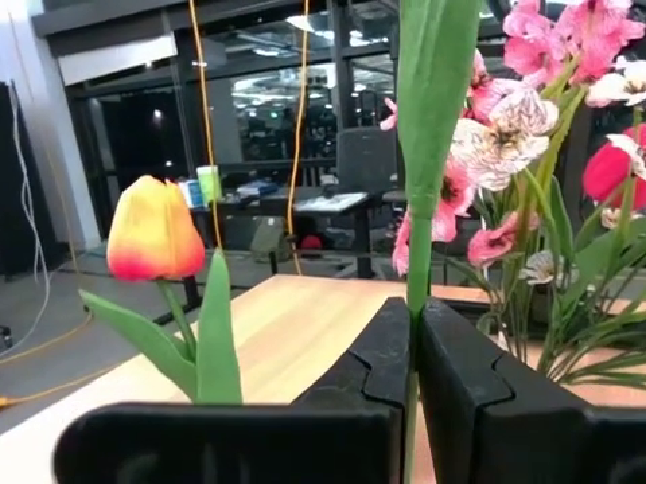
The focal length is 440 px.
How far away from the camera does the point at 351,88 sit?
350.6cm

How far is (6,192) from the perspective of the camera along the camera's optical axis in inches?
147.88

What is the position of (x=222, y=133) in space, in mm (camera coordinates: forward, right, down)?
(3953, -877, -959)

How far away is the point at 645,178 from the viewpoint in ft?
0.546

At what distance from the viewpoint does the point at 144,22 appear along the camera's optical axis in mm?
3718

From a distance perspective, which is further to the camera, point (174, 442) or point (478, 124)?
point (478, 124)

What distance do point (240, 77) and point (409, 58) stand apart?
3.989 metres

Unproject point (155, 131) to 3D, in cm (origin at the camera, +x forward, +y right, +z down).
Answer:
(396.8, -146.4, -97.7)

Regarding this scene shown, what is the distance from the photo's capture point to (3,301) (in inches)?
147.97

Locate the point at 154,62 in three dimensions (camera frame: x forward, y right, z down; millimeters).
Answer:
(3800, -1415, -1516)

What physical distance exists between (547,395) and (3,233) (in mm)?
4543

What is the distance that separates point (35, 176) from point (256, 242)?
1.986 meters

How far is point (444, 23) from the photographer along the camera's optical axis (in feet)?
0.271

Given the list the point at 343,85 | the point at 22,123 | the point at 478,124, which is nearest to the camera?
the point at 478,124

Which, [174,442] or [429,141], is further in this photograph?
[429,141]

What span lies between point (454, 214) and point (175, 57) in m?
4.066

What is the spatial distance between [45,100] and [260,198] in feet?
9.060

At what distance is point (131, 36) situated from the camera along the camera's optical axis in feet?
12.429

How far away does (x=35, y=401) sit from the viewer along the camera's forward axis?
229.0 centimetres

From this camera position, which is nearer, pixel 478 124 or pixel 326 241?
pixel 478 124

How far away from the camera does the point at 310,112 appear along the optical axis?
144.57 inches

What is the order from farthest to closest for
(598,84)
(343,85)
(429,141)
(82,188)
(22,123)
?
(82,188)
(22,123)
(343,85)
(598,84)
(429,141)

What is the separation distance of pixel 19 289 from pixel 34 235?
49.2 cm
